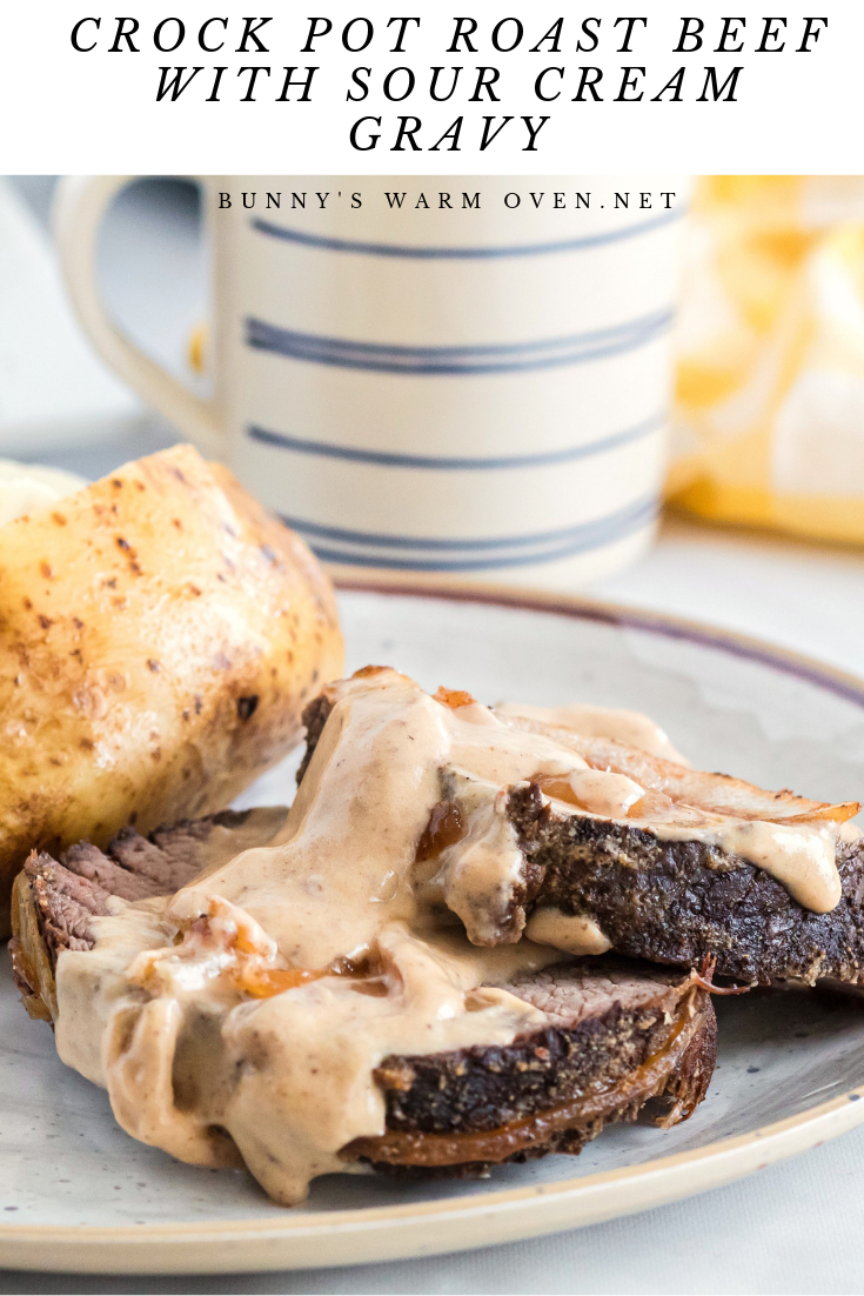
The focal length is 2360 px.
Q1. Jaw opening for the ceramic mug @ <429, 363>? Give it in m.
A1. About 0.074 m.

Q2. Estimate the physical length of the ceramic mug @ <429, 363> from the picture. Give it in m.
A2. About 0.114 m.

